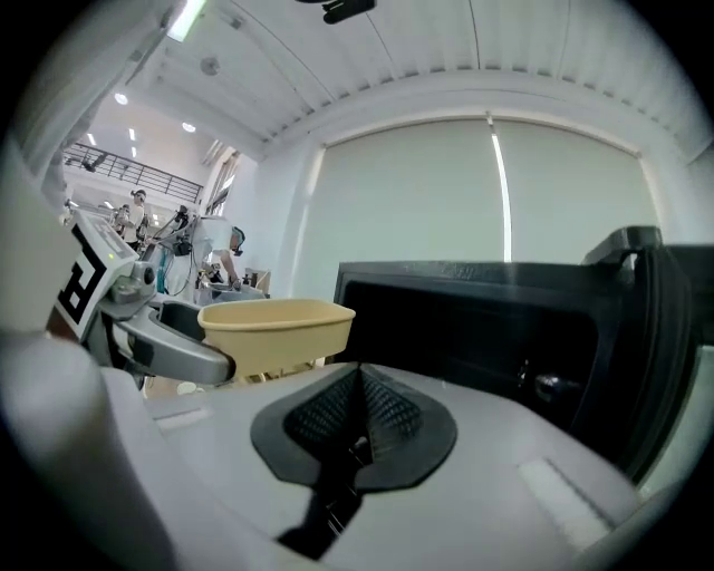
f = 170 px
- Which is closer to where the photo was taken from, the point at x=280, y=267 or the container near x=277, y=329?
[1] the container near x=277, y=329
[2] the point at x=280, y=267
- 1
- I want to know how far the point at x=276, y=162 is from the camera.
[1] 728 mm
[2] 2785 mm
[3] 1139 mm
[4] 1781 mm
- 4
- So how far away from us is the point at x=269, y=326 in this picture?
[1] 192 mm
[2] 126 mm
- 2
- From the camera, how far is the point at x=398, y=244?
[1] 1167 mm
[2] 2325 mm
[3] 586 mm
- 1
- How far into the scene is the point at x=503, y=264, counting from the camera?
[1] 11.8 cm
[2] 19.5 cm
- 1
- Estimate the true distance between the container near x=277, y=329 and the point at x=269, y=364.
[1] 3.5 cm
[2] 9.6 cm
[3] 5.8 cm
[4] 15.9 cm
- 1
